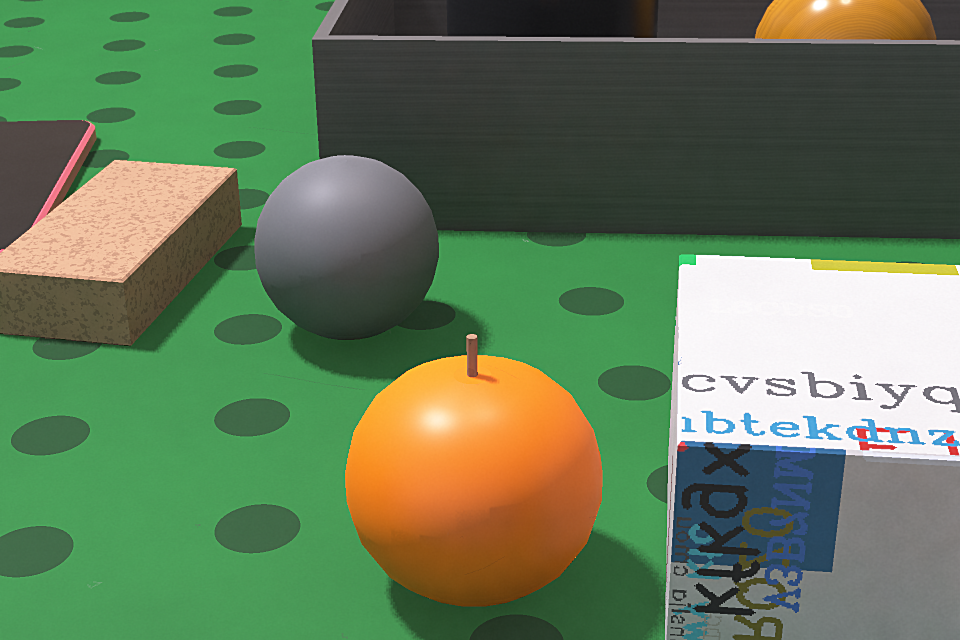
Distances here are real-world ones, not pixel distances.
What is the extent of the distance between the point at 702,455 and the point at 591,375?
0.159 m

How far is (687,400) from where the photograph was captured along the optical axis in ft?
1.061

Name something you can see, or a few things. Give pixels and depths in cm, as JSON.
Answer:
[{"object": "ball", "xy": [346, 247], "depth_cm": 45.3}]

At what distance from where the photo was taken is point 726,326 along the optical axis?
0.355 meters

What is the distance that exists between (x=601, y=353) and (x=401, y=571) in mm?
155

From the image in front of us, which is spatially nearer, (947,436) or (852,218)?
(947,436)

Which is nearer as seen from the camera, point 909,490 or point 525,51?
point 909,490

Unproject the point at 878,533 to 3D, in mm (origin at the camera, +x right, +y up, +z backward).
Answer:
(84, -45, -312)

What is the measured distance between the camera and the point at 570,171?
556 mm

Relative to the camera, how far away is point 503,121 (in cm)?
54.9

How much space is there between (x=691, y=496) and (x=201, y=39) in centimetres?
56.9

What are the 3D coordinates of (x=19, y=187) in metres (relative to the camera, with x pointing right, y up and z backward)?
(-0.185, 0.053, -0.594)

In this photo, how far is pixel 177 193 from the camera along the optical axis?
21.35 inches

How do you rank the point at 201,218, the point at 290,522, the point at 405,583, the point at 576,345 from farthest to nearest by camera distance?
the point at 201,218, the point at 576,345, the point at 290,522, the point at 405,583

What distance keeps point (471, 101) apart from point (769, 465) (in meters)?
0.271

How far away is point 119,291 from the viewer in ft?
1.568

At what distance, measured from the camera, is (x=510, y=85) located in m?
0.543

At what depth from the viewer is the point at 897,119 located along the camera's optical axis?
53.9 centimetres
